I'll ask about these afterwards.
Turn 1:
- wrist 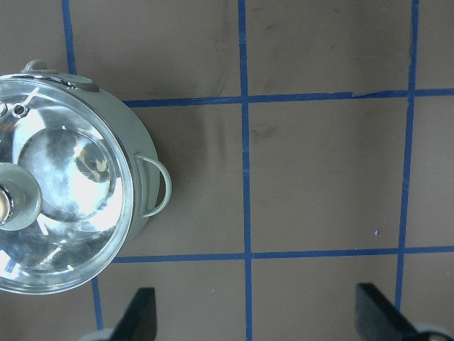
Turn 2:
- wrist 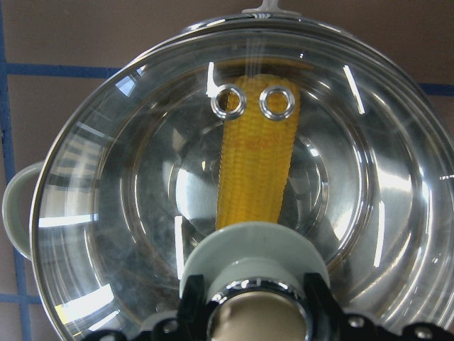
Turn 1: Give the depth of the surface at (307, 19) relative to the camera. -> 0.45 m.
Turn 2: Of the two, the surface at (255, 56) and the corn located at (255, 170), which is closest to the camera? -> The surface at (255, 56).
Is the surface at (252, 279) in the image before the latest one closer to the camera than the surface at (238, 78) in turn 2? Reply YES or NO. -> NO.
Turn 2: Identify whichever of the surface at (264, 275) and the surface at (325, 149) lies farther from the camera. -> The surface at (325, 149).
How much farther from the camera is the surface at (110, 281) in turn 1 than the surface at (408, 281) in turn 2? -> 0.31 m.
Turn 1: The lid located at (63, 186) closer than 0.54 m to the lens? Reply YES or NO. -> YES.
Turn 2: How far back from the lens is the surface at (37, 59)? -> 0.29 m.
